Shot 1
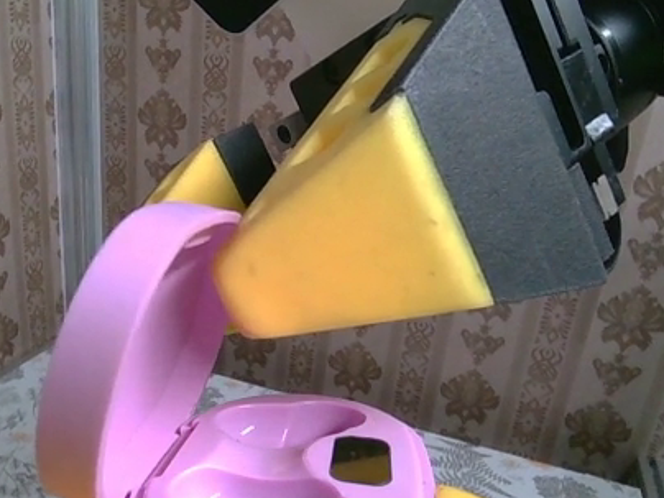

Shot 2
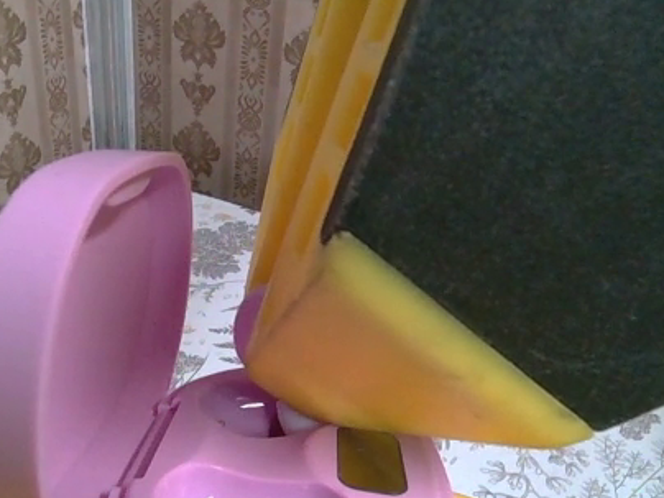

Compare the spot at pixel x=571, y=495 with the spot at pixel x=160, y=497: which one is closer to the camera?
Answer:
spot at pixel x=160, y=497
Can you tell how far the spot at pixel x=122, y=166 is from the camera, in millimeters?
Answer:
64
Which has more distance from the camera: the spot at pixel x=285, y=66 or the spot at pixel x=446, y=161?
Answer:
spot at pixel x=285, y=66
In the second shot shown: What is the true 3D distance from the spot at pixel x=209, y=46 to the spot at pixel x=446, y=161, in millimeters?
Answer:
731
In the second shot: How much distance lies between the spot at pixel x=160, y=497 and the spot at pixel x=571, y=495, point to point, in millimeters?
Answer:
422
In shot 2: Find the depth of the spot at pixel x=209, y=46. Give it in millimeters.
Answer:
732
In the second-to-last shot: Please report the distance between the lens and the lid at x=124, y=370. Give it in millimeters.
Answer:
74
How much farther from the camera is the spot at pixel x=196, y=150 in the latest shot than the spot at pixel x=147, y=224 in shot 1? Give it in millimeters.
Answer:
716
